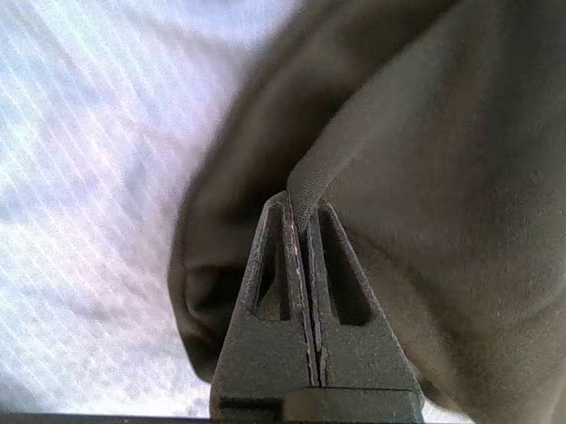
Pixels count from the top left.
Give the depth of pixel <422, 44> relative to the camera.
17.5 centimetres.
In the actual world, the bed near <32, 206> is how far from the garment near <445, 146>?
19.9 centimetres.
From where this photo was taken, how far away is the bed near <32, 206>?
17.6 centimetres.
How far is pixel <303, 58> located from pixel <447, 148>?
8.1 centimetres.
